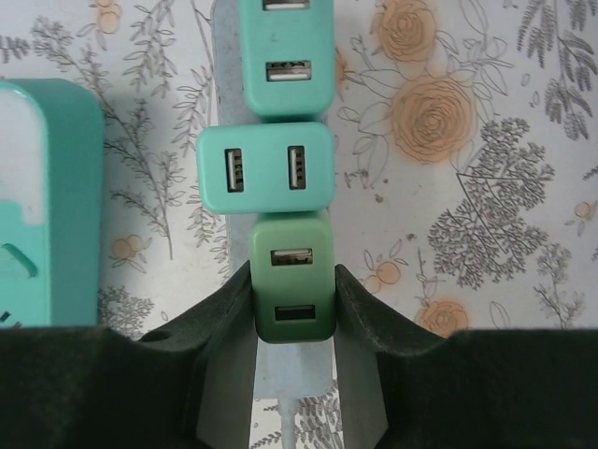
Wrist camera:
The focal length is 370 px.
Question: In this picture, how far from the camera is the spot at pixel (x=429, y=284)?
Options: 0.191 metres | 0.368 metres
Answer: 0.191 metres

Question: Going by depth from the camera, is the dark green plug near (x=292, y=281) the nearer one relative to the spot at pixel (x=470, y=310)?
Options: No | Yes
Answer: Yes

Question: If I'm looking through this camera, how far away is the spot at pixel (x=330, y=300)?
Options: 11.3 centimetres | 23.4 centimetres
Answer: 11.3 centimetres

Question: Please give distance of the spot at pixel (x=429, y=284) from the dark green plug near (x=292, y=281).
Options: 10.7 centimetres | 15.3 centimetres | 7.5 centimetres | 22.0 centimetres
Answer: 10.7 centimetres

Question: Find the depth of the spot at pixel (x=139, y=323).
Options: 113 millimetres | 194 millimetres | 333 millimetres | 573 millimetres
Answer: 194 millimetres

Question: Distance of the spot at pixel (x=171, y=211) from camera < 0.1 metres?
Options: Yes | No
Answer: No

